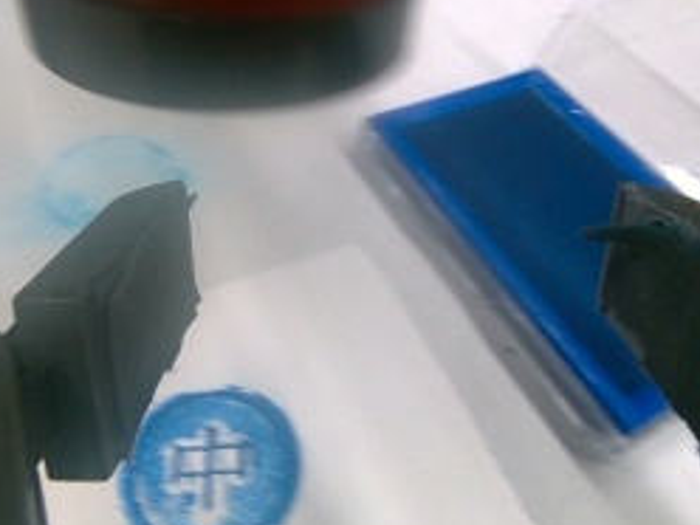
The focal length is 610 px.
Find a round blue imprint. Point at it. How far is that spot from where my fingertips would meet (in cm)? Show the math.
Where the fingertips would meet: pixel (396, 250), depth ~ 11.2 cm
Round blue imprint: pixel (111, 165), depth ~ 21.9 cm
Ahead = object depth - fingertip depth = 21.9 - 11.2 = 10.7 cm
Right of the fingertips ~ -9.3 cm
Down from the fingertips ~ -2.2 cm
Total distance = sqrt(ahead**2 + right**2 + down**2) = sqrt(10.7**2 + (-9.3)**2 + (-2.2)**2) = 14.3 cm
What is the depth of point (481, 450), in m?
0.166
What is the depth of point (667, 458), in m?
0.170
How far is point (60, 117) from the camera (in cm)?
23.1
